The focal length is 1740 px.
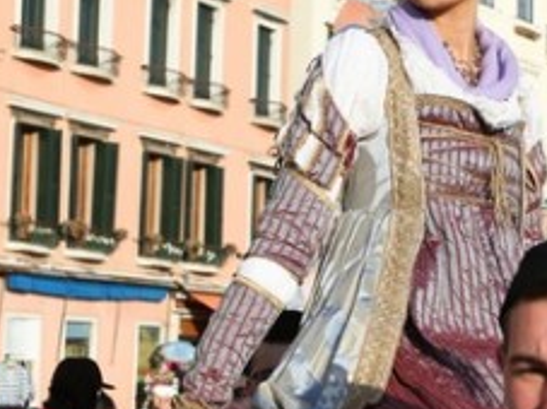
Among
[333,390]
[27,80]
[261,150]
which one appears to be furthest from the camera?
[261,150]

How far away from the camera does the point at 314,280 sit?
401cm

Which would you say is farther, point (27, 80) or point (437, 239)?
point (27, 80)

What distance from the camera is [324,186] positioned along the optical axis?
3.95 m

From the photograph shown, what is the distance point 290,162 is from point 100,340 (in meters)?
24.6

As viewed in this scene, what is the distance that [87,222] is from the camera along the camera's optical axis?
92.3ft

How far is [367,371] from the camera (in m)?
3.70

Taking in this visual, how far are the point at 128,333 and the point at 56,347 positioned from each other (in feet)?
6.20

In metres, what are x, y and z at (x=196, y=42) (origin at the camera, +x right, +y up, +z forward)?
(-1.35, 2.85, 30.69)

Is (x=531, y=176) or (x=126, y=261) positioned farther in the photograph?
(x=126, y=261)

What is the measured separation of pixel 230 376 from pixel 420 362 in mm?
425

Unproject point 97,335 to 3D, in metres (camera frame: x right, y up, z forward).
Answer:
(-2.82, -2.11, 28.30)

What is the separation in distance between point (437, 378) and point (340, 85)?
70 cm

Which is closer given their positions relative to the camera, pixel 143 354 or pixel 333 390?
pixel 333 390

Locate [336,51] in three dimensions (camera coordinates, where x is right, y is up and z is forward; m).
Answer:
(0.14, 0.35, 3.97)

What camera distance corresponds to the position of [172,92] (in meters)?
29.8

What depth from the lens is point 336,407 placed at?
3671 mm

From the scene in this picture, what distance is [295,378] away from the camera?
3802mm

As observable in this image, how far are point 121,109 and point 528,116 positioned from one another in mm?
24887

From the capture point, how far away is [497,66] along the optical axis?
4.20 metres

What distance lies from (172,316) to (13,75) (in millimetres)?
5593

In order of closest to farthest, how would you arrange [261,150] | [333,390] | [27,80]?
[333,390], [27,80], [261,150]

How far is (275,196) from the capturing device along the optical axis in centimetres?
398
